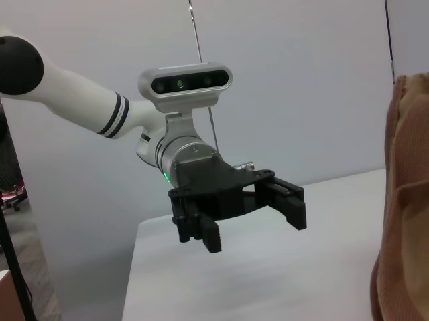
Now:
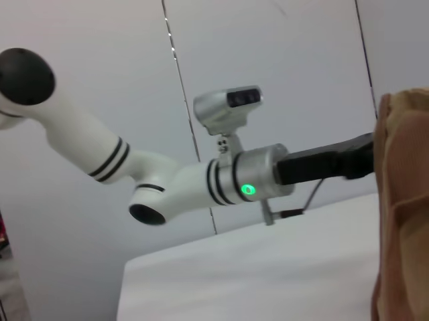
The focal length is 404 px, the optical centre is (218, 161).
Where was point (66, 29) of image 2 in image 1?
out of view
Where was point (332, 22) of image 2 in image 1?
out of view
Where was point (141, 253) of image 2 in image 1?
[154, 212]
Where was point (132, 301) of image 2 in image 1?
[145, 257]
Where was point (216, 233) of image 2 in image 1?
hidden
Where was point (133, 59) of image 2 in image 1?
[149, 18]
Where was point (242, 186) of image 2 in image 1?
moved
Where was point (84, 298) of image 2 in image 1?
[100, 252]
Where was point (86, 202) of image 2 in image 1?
[102, 162]
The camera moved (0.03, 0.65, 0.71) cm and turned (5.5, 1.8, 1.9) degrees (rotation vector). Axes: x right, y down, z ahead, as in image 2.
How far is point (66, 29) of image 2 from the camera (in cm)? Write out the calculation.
Same point in image 1: out of view, so can't triangulate
Depth ≈ 77.8 cm
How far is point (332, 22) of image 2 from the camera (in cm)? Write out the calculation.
Same point in image 1: out of view, so can't triangulate
Depth ≈ 85.9 cm
